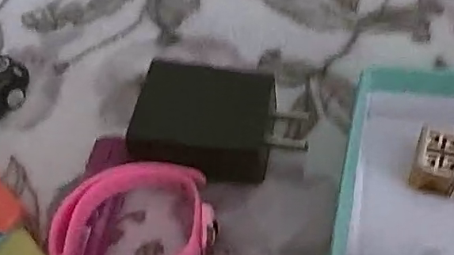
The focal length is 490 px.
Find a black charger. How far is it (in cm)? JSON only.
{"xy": [204, 118], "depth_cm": 18.1}
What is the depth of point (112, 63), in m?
0.242
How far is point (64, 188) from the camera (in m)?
0.209
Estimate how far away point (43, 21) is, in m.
0.270
